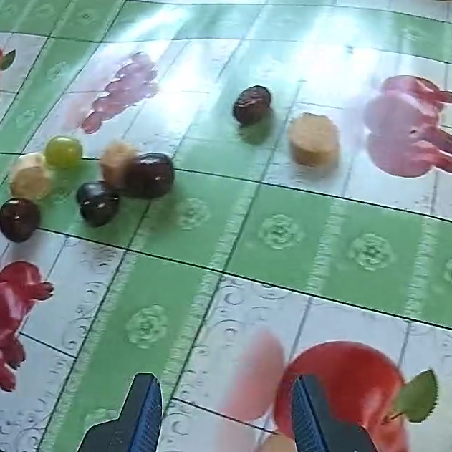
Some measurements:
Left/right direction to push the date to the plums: left.
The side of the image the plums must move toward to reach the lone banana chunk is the right.
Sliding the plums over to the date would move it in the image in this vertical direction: up.
